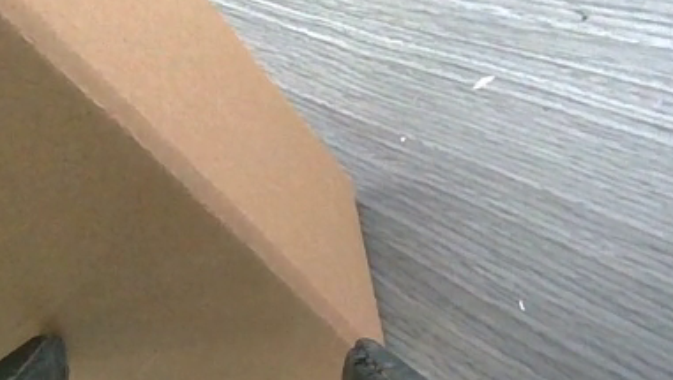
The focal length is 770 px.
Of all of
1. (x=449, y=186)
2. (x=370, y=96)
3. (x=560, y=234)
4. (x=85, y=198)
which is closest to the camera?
(x=85, y=198)

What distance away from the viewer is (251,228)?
0.452 feet

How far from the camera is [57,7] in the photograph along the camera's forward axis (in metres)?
0.103

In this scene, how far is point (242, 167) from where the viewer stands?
147 mm

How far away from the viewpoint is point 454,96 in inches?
9.52

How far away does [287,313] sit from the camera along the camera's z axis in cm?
15.5

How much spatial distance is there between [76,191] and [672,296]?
0.132 meters

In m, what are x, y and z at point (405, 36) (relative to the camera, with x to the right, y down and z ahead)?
(0.022, -0.050, 0.267)

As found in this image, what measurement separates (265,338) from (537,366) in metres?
0.065

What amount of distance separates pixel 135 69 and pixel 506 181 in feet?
0.407

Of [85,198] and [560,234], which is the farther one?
[560,234]

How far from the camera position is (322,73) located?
276 millimetres

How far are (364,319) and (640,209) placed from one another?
0.070 m

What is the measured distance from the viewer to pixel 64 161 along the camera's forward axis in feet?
0.361

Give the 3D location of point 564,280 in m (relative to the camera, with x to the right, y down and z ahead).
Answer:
(0.053, 0.022, 0.192)

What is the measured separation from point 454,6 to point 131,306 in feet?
0.553

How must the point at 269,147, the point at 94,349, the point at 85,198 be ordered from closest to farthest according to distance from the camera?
the point at 85,198, the point at 94,349, the point at 269,147

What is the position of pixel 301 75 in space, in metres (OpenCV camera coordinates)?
(-0.014, -0.041, 0.280)

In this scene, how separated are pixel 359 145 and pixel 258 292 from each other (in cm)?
10.8

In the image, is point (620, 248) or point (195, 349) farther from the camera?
point (620, 248)

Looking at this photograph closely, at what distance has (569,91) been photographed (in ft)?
0.736

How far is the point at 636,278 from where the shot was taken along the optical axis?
0.607ft

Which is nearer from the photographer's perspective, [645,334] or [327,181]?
[645,334]
